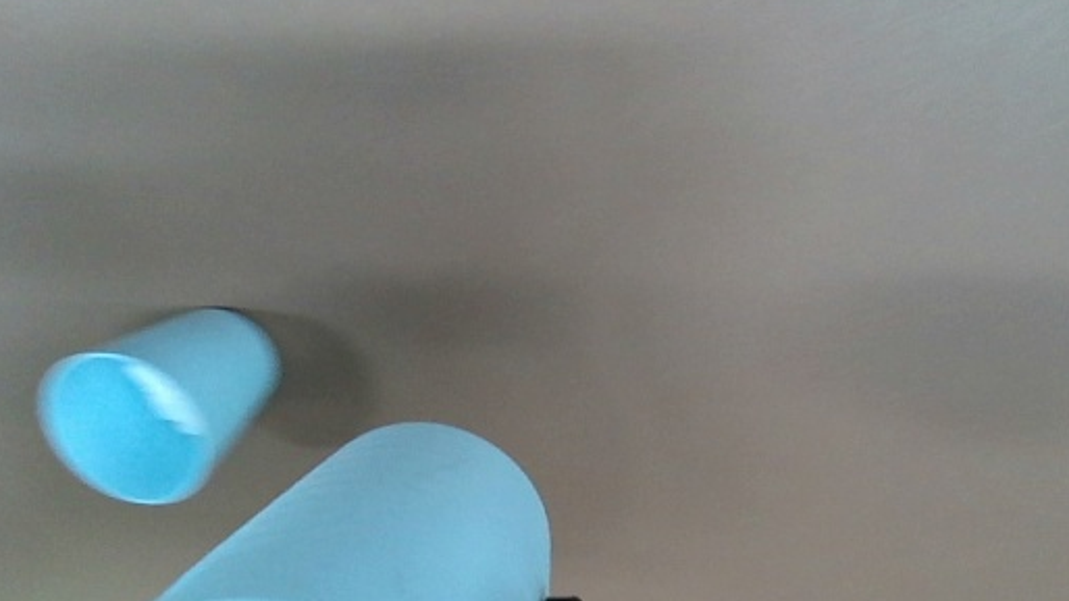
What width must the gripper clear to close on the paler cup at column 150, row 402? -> about 7.5 centimetres
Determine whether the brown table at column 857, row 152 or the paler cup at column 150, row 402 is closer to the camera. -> the brown table
